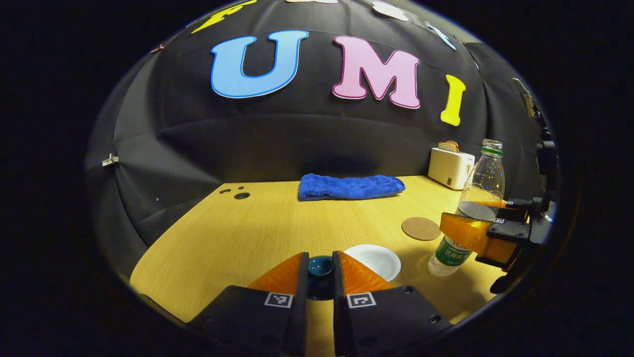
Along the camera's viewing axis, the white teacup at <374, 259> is 0.18 meters out.
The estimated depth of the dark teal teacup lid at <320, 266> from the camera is 0.11 meters.
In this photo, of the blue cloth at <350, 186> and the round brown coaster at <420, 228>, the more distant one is the blue cloth.
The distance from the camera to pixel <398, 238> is 0.26 meters.
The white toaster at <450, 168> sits 0.46 meters from the camera.
